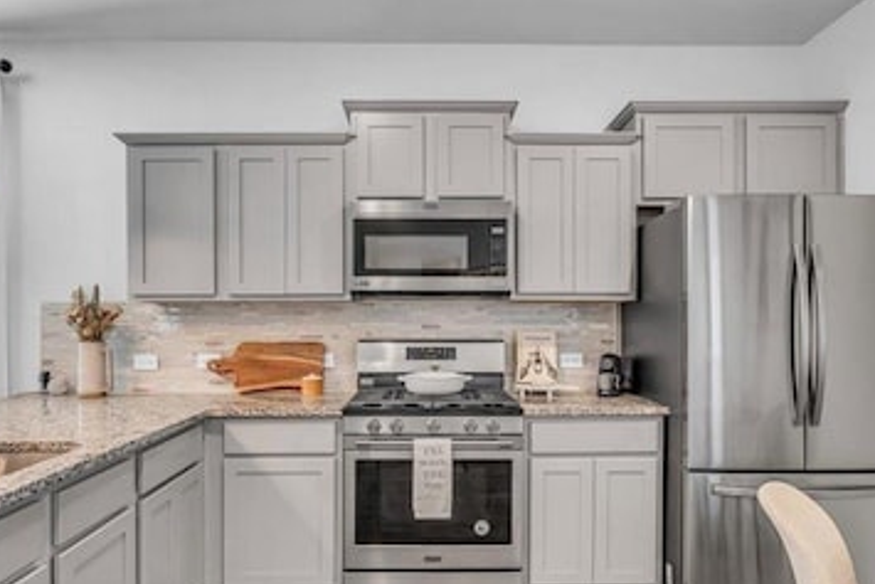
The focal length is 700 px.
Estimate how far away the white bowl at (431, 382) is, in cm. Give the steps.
Endpoints: (399, 379), (471, 379)
True size ≈ 35.6 cm
Size in pixels = 471 - 399 = 72 px
Distance from the camera = focal length * true size / size in pixels = 700 * 35.6 / 72 = 346.1 cm
